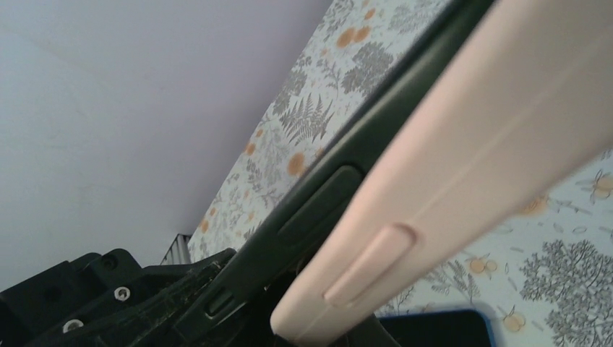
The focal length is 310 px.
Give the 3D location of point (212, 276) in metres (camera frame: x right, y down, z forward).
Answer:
(-0.031, 0.032, 0.100)

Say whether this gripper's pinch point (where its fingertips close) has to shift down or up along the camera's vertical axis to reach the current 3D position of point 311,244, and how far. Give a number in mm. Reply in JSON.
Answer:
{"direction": "up", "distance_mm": 19}

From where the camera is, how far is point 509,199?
1.81 inches

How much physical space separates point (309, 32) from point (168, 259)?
641 mm

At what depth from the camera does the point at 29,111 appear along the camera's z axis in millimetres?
540

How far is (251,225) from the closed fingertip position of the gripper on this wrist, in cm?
46.9

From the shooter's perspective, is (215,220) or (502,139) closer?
(502,139)

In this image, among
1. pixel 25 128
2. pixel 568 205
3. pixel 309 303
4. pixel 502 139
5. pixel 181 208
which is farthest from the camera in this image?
pixel 181 208

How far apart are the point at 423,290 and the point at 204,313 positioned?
255mm

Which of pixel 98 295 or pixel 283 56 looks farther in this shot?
pixel 283 56

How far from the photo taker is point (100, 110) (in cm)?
58.4

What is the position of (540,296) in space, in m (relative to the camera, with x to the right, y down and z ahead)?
(0.171, 0.088, 0.226)

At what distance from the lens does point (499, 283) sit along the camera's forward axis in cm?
24.7

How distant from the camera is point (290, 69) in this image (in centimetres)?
70.3

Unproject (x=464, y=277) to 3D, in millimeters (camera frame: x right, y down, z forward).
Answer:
(44, 28, 86)

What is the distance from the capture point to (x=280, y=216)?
0.07m

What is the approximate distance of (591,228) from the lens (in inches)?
8.60

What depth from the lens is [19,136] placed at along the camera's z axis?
21.64 inches

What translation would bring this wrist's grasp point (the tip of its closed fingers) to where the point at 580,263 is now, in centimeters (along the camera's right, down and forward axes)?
(19.0, 2.7, 12.1)

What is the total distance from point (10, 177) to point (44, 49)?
25.0 centimetres

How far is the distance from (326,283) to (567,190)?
0.26 metres

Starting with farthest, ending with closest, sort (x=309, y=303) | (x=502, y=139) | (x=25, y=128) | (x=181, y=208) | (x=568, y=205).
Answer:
(x=181, y=208) > (x=25, y=128) > (x=568, y=205) > (x=309, y=303) > (x=502, y=139)

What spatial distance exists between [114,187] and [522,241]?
2.360ft

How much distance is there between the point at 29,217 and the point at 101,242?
0.14 meters

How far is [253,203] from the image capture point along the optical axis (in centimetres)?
57.5

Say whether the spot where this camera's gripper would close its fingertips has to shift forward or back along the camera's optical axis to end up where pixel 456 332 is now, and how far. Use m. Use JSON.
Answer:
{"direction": "forward", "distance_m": 0.154}

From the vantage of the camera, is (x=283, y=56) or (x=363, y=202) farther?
(x=283, y=56)
